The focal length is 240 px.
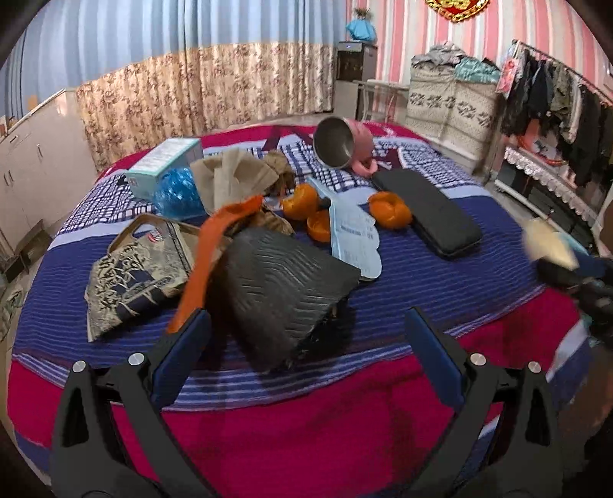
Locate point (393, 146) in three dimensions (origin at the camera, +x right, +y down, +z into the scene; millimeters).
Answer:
(161, -179, 390)

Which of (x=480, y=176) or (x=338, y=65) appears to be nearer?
(x=480, y=176)

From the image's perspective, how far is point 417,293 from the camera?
180 millimetres

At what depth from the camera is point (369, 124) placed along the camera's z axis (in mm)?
449

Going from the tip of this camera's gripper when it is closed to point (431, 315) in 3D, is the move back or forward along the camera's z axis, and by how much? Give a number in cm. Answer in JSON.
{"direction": "forward", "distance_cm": 3.3}

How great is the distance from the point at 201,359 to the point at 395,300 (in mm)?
152

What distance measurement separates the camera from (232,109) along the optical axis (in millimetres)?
2084

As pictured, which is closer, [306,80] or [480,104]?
[480,104]

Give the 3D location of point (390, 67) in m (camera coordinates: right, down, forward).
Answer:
(0.962, -1.995, 2.014)

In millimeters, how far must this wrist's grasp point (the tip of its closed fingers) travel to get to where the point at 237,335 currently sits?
60

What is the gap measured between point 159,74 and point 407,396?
7.978 ft

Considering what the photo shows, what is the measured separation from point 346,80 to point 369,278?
2.876 m

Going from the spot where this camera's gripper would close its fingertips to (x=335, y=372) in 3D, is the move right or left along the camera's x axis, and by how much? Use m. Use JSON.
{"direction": "right", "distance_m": 0.019}

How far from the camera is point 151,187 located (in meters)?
0.255

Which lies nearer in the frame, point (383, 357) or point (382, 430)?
point (382, 430)

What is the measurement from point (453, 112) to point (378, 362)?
206.1 centimetres

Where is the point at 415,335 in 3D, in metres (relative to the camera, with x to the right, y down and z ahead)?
(0.050, 0.042, 0.094)

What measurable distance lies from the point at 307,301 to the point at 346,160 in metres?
0.253

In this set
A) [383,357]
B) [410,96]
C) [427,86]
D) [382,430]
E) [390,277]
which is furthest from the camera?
[410,96]

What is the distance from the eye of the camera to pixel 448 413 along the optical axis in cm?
10.6

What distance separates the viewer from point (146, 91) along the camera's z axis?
1.392 metres

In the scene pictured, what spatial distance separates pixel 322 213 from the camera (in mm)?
234

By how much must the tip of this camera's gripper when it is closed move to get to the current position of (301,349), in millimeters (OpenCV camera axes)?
(-3, 36, 16)

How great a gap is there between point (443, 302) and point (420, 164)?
10.94 inches

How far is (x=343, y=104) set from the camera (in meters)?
2.461

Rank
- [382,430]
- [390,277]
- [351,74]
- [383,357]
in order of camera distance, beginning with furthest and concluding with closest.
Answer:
[351,74], [390,277], [383,357], [382,430]

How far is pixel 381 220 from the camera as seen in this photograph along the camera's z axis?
0.762ft
